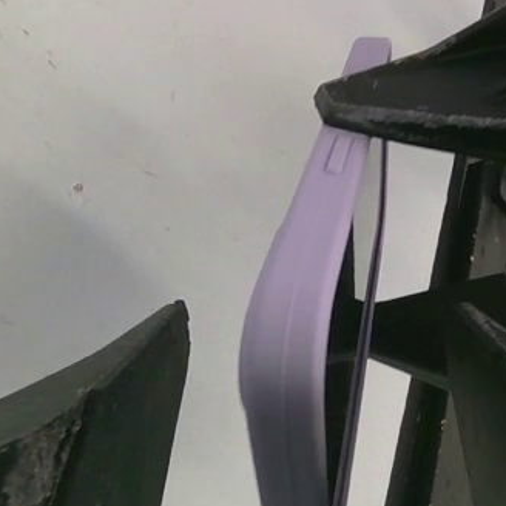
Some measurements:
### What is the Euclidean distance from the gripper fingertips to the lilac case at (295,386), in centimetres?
5.7 centimetres

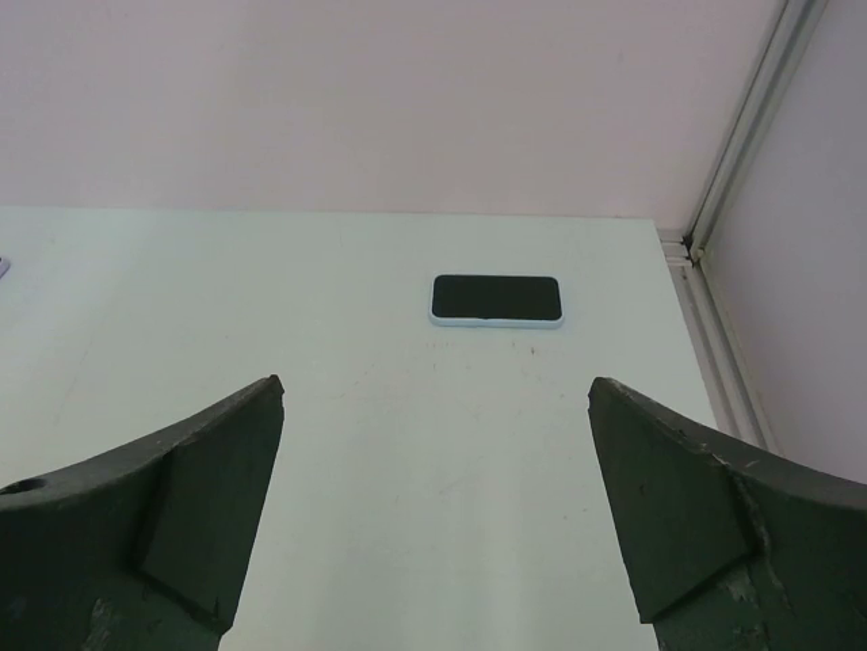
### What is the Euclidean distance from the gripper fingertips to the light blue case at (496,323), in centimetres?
43.8 centimetres

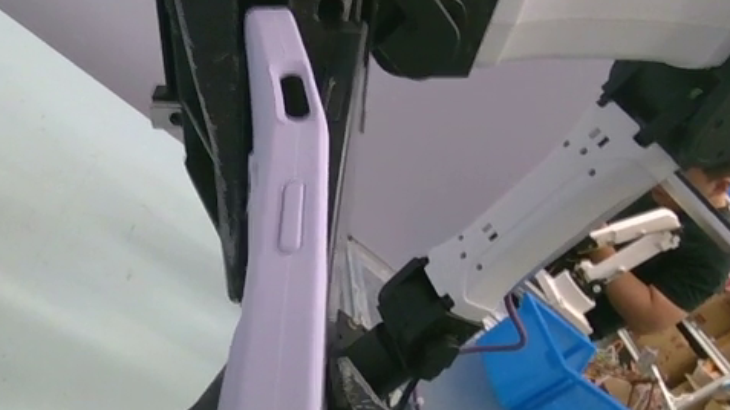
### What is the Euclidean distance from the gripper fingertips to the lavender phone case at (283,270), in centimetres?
5.5 centimetres

